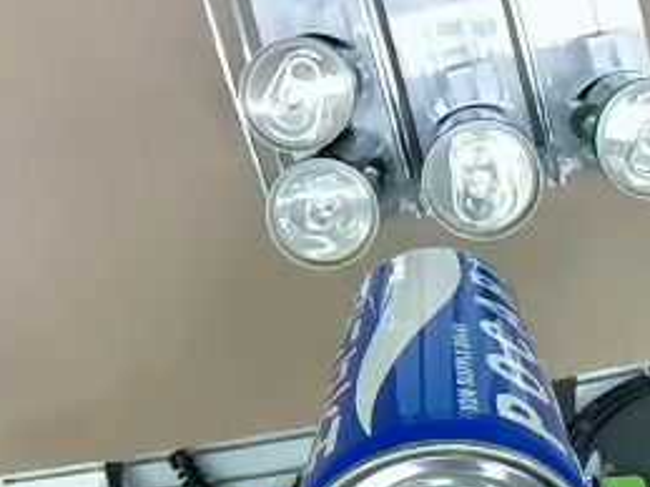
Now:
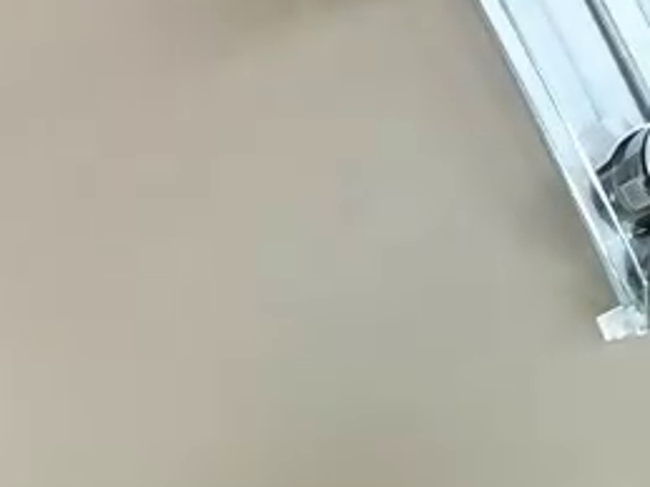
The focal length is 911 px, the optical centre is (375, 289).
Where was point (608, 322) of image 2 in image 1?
hidden
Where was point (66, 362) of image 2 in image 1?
out of view
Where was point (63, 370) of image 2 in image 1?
out of view
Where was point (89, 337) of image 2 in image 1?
out of view
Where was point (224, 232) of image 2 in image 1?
out of view
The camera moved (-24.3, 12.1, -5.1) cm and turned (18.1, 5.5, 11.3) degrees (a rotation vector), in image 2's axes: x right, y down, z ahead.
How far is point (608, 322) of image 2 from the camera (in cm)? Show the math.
In image 1: hidden, so can't triangulate
Estimated depth ≈ 56.7 cm
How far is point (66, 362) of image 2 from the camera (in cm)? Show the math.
In image 1: out of view, so can't triangulate
Estimated depth ≈ 56.1 cm
